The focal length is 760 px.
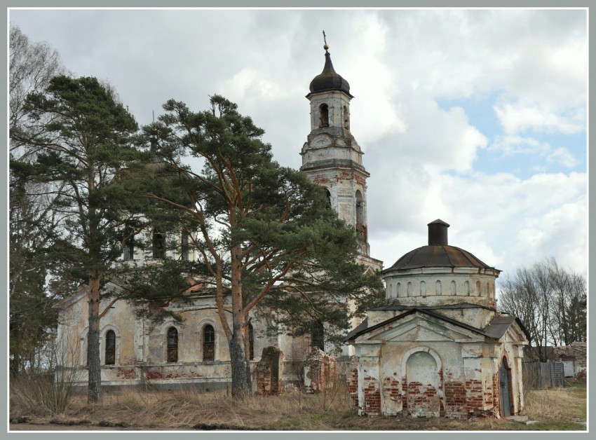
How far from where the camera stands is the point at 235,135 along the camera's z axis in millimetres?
23250

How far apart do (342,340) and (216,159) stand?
23.6ft

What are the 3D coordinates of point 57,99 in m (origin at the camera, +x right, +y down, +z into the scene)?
(-7.74, -3.88, 24.64)

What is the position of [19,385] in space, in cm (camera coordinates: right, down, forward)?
(-811, 482, 2228)

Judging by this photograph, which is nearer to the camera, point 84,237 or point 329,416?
point 329,416

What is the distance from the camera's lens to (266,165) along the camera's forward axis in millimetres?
23953

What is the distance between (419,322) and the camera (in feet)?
60.0

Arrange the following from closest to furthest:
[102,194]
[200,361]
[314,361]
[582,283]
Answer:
[102,194], [314,361], [200,361], [582,283]

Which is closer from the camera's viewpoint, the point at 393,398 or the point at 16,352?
the point at 393,398

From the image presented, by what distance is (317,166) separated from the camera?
34875mm

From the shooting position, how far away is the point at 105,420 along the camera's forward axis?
66.2 ft

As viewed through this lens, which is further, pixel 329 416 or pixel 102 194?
pixel 102 194

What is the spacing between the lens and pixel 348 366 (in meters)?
31.4

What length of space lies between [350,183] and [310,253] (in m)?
12.3

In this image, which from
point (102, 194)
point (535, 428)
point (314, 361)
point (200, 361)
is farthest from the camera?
point (200, 361)

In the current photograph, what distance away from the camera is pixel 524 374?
25062mm

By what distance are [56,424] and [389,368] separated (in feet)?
29.0

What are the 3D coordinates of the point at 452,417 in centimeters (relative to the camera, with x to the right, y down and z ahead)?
(356, 454, 1758)

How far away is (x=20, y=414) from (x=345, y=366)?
14.2 m

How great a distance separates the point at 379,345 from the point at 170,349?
1987cm

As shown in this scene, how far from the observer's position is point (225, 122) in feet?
73.8

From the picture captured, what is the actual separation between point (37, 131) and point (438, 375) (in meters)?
16.5

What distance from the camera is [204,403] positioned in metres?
21.0
